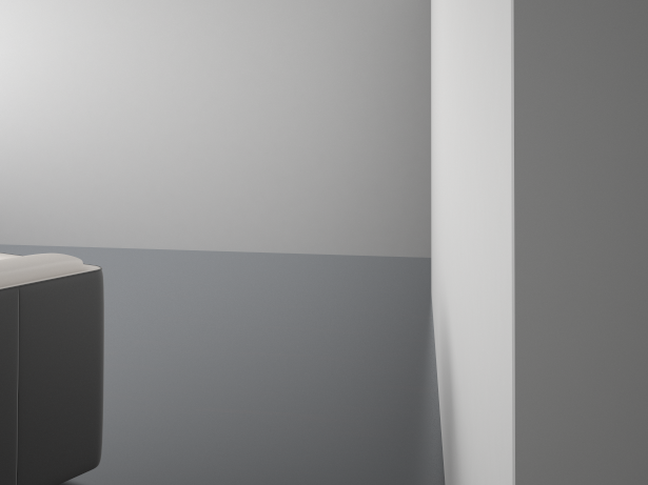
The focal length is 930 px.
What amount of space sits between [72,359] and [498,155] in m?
2.14

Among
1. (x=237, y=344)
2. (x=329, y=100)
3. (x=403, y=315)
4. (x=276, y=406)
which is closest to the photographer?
(x=276, y=406)

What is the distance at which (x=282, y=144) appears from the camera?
7495mm

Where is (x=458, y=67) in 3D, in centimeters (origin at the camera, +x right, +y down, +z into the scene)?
(28, -35, 188)

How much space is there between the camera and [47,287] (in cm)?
272

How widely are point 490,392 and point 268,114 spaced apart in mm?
6493

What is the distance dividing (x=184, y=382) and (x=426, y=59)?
405 centimetres

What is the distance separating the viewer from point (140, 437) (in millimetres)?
3407

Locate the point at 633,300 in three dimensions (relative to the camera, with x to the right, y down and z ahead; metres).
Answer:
(0.27, 0.05, 0.84)

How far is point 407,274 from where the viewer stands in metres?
6.76

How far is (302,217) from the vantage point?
298 inches

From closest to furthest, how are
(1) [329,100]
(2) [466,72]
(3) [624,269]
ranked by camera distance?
(3) [624,269]
(2) [466,72]
(1) [329,100]

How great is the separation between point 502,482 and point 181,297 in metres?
4.95

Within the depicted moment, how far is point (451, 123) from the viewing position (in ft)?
7.60

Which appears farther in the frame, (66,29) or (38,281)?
(66,29)

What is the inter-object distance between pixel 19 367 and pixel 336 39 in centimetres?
516

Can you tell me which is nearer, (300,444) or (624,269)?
(624,269)

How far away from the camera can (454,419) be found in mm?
2242

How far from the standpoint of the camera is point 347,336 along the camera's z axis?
4929 mm

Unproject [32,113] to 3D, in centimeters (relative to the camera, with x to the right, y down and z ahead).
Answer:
(-247, -108, 767)

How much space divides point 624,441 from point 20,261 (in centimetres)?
223

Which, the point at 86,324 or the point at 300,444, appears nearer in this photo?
the point at 86,324

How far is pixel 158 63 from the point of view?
295 inches
